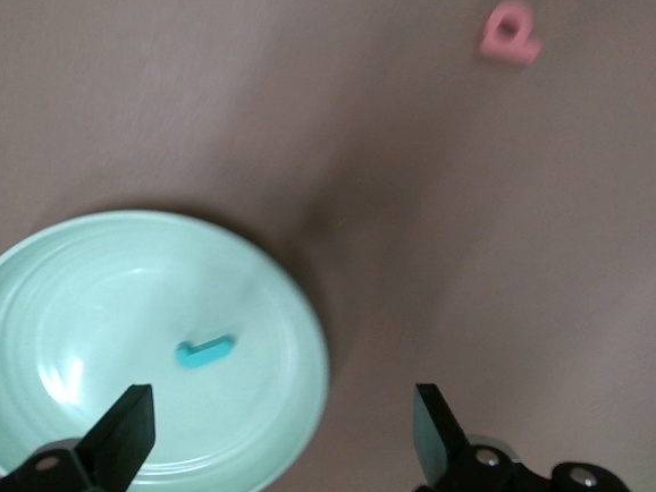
- fingertips to the green plate at (x=117, y=291), full move in tool frame pls
I need it in mm.
= 99 left, 19 up, 81 forward
